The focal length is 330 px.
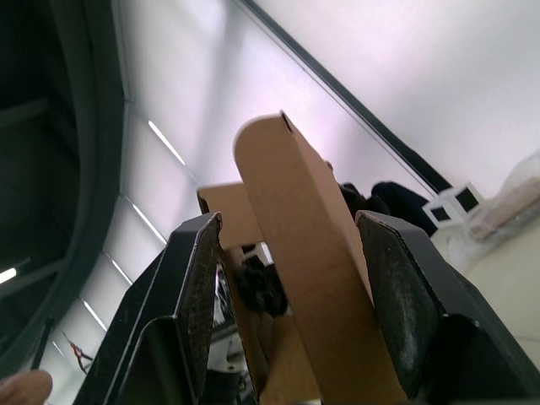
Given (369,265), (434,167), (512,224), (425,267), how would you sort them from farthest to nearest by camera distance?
(434,167)
(512,224)
(369,265)
(425,267)

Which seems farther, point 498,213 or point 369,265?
point 498,213

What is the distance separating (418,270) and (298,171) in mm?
53

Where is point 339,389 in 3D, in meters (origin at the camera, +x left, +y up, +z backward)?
(-0.018, -0.047, -0.082)

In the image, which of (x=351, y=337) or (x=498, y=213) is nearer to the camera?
(x=351, y=337)

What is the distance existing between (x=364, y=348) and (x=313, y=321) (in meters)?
0.01

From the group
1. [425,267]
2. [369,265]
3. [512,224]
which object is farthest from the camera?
[512,224]

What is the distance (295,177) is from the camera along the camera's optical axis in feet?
0.35

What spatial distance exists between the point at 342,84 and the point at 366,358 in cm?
111.9

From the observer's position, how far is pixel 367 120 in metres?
1.10

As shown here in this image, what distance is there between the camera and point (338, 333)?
3.45 inches

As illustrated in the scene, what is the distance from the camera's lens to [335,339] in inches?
3.43

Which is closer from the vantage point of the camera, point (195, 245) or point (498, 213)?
point (195, 245)

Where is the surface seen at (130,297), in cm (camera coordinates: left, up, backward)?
(2.7, -1.9, -6.6)

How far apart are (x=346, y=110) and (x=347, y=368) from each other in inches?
44.49

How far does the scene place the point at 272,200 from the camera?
10.5 cm

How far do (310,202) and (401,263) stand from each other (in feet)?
0.12

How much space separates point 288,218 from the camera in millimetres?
102

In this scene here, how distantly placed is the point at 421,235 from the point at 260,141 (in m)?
0.06

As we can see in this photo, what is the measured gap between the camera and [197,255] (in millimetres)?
74

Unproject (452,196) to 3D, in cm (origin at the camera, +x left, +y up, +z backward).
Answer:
(-41.0, 1.4, -72.2)

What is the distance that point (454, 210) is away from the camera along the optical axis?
0.72 metres

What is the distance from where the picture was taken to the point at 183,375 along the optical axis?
0.213ft
